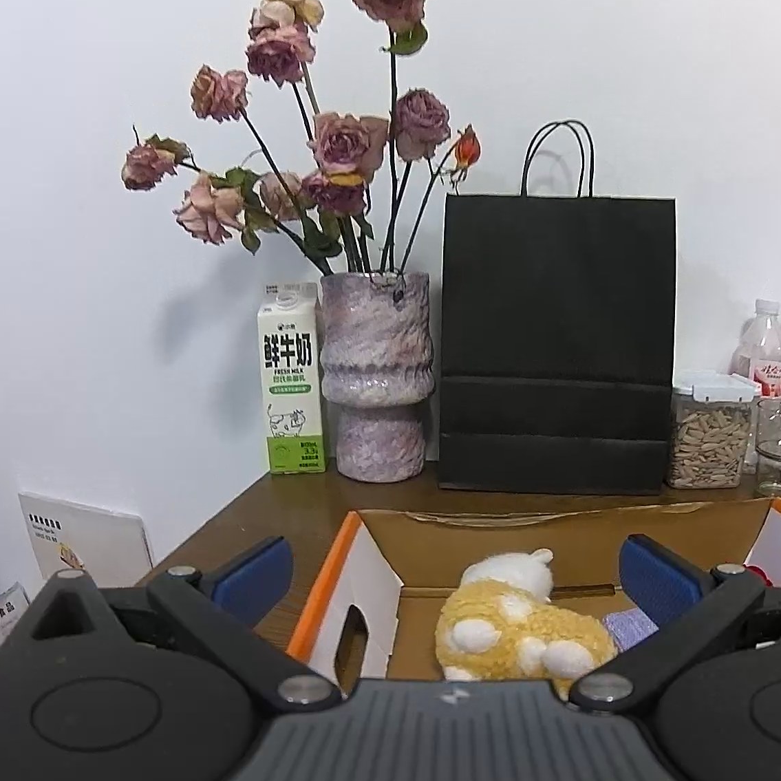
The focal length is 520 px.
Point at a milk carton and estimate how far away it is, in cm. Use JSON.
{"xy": [287, 316], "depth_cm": 57.8}
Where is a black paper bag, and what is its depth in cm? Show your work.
Location: (558, 292)
Edges: (442, 302), (673, 309)
Size in pixels = sqrt((673 - 442)**2 + (309 - 302)**2) = 231 px
Actual size ~ 24.8 cm
Distance from the camera = focal length * actual size / size in pixels = 520 * 24.8 / 231 = 55.8 cm
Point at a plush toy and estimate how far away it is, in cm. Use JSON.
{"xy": [501, 627], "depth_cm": 25.4}
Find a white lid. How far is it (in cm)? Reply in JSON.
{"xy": [700, 384], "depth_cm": 52.7}
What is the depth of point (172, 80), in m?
0.609
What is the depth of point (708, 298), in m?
0.604
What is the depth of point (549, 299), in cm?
52.8
